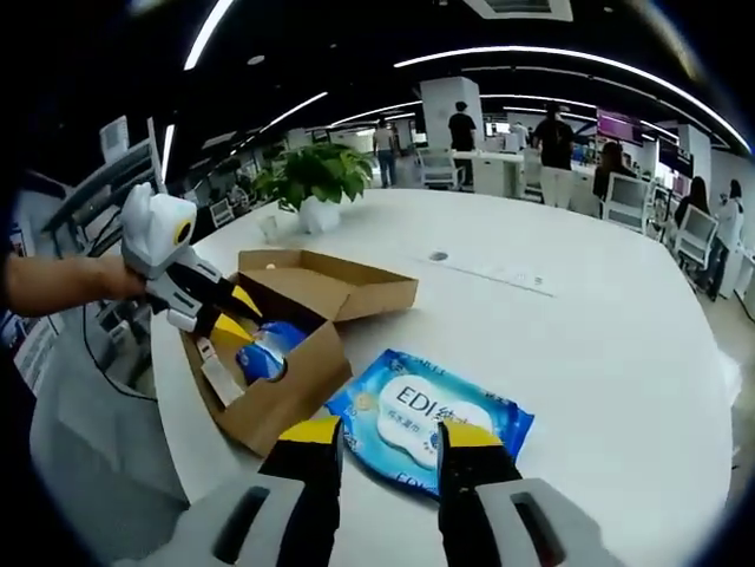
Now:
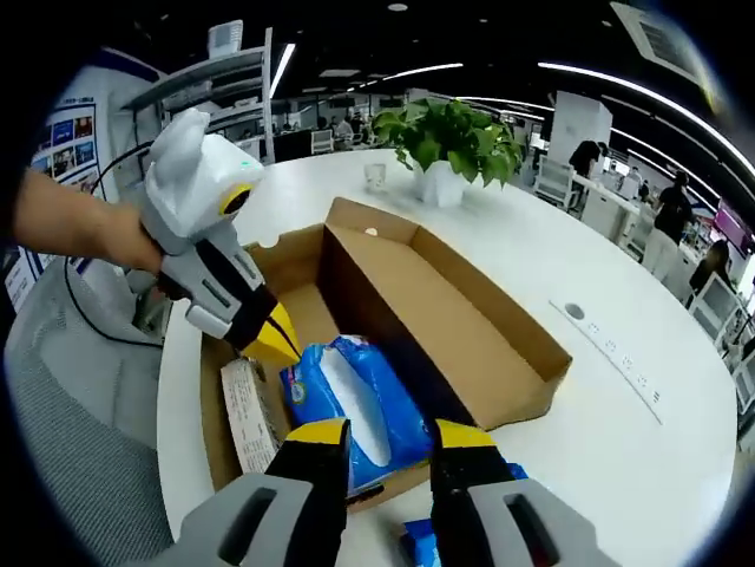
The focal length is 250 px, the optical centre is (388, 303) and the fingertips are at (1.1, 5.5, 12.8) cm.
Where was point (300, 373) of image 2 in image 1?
[244, 350]
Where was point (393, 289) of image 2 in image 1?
[294, 291]
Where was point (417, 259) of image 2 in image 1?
[308, 272]
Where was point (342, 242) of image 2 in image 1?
[253, 278]
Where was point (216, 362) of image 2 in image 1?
[196, 365]
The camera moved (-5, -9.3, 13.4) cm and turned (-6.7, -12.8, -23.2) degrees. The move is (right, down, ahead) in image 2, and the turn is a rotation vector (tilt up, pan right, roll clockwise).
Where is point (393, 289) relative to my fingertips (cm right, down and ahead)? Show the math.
Same point in image 1: (294, 291)
Lens distortion: too large to triangulate
Depth: about 22.2 cm
Right of the camera = (x - centre x) * depth / focal length = (393 - 388) * 22.2 / 250 = 0.4 cm
Down from the camera = (y - centre y) * depth / focal length = (289 - 303) * 22.2 / 250 = -1.2 cm
From the fingertips = (right, down, depth) - fingertips = (0.4, -1.2, 22.2) - (1.1, 5.5, 12.8) = (-0.7, -6.7, 9.4) cm
Between the fingers? no
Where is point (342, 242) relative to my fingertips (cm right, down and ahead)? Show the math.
Same point in image 1: (253, 278)
Lens distortion: too large to triangulate
Depth: about 26.7 cm
Right of the camera: about -5.0 cm
Down from the camera: about -6.7 cm
From the fingertips = (right, down, depth) - fingertips = (-5.0, -6.7, 26.7) - (1.1, 5.5, 12.8) = (-6.1, -12.2, 13.9) cm
Between the fingers? no
